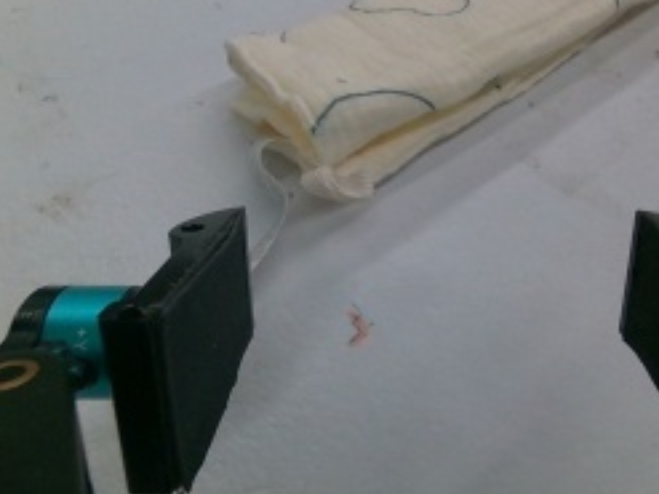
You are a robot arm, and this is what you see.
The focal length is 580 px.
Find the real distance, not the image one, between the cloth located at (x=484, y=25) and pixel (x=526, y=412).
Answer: 135 mm or so.
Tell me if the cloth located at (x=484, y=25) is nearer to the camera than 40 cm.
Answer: yes
